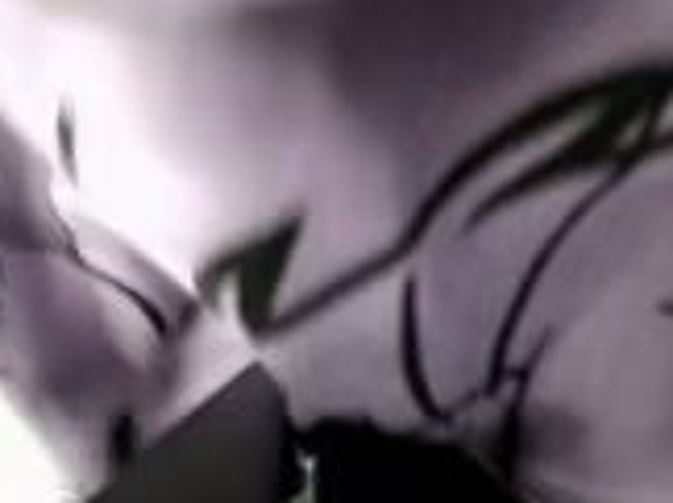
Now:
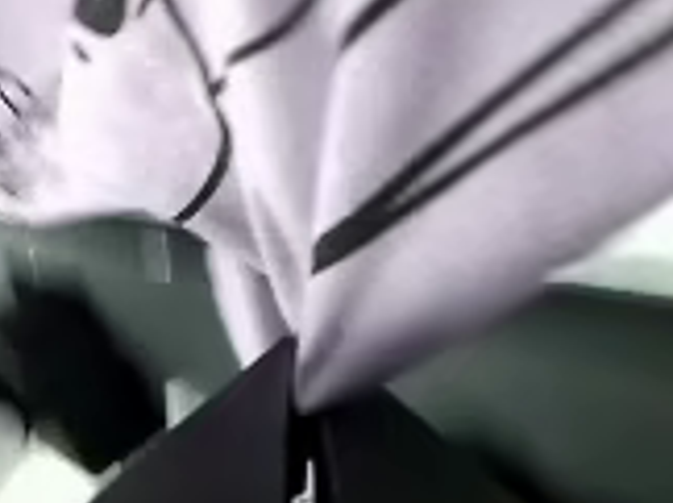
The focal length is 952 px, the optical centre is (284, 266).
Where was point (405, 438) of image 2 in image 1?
on the gripper
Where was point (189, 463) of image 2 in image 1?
on the gripper
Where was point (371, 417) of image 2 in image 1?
on the gripper
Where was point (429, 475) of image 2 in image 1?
on the gripper
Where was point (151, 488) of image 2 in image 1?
on the gripper
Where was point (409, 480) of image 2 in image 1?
on the gripper
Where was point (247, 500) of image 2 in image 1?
on the gripper
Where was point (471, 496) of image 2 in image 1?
on the gripper
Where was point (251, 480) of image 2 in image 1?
on the gripper
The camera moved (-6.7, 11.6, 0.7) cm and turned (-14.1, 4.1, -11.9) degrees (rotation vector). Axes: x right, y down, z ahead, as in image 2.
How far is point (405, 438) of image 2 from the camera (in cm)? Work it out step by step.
Same point in image 1: it moves with the camera, so can't triangulate
Depth ≈ 12.5 cm
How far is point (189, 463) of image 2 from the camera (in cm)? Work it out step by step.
Same point in image 1: it moves with the camera, so can't triangulate
Depth ≈ 11.6 cm
